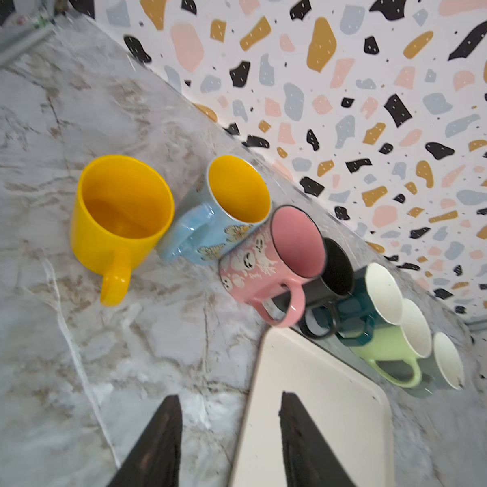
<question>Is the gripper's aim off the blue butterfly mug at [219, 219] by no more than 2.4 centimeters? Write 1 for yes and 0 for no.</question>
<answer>1</answer>
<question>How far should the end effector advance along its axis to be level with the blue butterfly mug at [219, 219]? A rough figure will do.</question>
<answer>20 centimeters.</answer>
